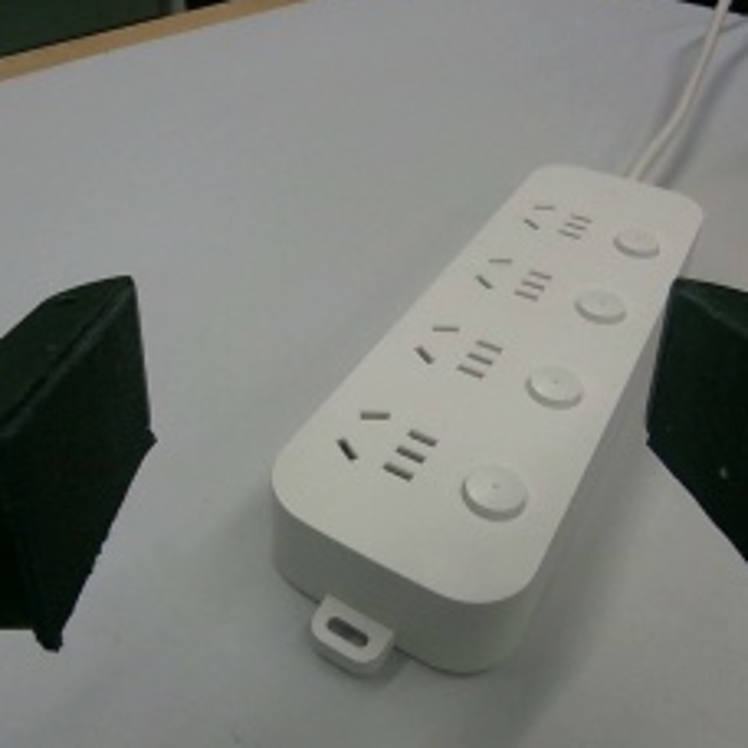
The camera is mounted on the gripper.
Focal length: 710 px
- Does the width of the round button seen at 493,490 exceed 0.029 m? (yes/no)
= no
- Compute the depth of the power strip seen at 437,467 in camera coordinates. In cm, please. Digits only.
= 17.6
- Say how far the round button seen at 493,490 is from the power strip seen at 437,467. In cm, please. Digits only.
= 1.5
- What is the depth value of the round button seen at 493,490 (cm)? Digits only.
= 16.9
